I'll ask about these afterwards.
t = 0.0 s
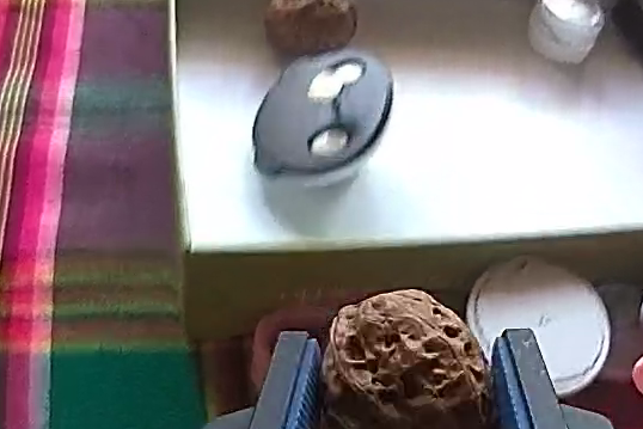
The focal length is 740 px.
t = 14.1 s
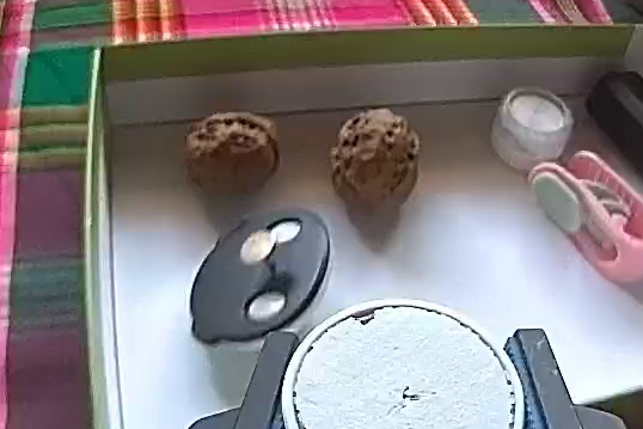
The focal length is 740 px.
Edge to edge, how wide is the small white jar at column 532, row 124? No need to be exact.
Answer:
1 inch or so.
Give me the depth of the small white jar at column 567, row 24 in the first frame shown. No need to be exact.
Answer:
It's 10 inches away.
